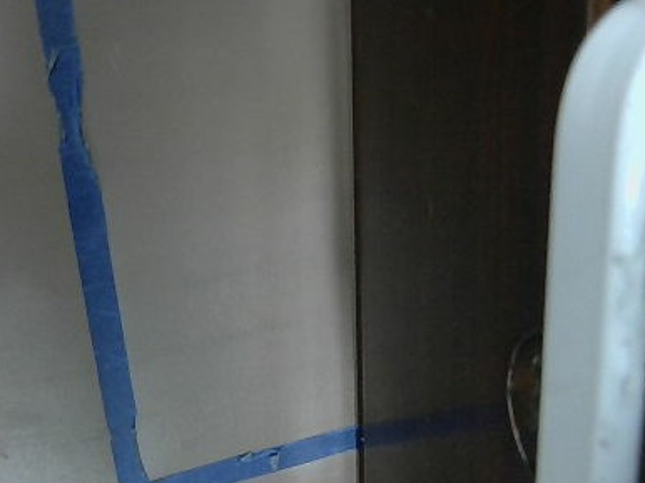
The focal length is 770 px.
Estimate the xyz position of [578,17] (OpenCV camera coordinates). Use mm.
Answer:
(45, -40, 140)

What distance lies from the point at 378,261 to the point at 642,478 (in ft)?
0.38

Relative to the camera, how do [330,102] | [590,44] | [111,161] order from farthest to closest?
[330,102] → [111,161] → [590,44]

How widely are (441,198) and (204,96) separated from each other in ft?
0.28

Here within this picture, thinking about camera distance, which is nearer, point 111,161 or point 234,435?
point 111,161

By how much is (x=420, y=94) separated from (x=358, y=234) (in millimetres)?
71

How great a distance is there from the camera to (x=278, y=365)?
0.27 m

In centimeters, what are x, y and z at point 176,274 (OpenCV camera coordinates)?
(-4.7, 1.1, 24.5)

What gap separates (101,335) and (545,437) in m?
0.15

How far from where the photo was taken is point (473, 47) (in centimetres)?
17.0

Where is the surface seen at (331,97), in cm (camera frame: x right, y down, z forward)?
(0.3, -4.6, 25.0)

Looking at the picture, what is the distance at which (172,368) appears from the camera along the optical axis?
25.3 centimetres

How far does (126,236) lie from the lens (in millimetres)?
236

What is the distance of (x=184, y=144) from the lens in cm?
23.6

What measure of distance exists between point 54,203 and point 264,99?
0.07m

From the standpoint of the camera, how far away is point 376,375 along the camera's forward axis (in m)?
0.25

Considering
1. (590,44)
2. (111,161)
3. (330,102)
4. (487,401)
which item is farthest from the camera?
(330,102)

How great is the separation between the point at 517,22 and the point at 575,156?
5.3cm

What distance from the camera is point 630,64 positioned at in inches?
4.10

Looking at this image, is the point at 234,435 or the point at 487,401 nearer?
the point at 487,401

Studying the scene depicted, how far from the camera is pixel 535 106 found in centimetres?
15.3

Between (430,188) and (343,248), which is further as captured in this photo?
(343,248)

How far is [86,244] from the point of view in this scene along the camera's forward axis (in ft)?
0.76
